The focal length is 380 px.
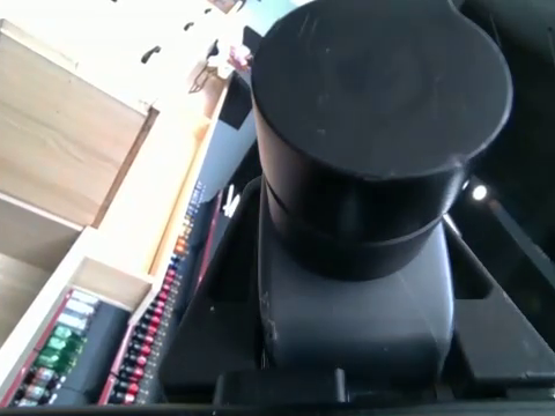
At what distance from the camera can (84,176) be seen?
0.743 meters

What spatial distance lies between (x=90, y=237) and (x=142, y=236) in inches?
12.99

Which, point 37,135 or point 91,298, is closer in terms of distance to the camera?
point 37,135

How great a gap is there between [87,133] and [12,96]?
0.128 m

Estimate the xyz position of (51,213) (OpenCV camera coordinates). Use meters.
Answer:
(-0.453, 0.010, 0.783)

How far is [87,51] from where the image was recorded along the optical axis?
0.703 m

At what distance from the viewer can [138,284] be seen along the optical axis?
885mm

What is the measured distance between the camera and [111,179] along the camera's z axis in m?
0.748

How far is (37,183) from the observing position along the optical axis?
29.47 inches

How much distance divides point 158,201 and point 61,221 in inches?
19.28

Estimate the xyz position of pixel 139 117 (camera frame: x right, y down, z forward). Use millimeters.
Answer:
(-245, -162, 689)

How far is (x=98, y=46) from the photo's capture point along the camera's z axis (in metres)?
0.752

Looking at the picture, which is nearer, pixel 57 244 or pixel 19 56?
pixel 19 56

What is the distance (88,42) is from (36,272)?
1.604 feet

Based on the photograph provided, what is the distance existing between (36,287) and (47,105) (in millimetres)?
377

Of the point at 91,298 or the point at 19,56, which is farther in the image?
the point at 91,298

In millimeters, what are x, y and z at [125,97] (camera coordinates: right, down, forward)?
(-266, -194, 678)

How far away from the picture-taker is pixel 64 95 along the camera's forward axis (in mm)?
669

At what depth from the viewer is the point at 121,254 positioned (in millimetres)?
1009

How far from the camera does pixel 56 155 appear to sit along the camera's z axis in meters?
0.723

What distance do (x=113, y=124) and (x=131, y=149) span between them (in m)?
0.053
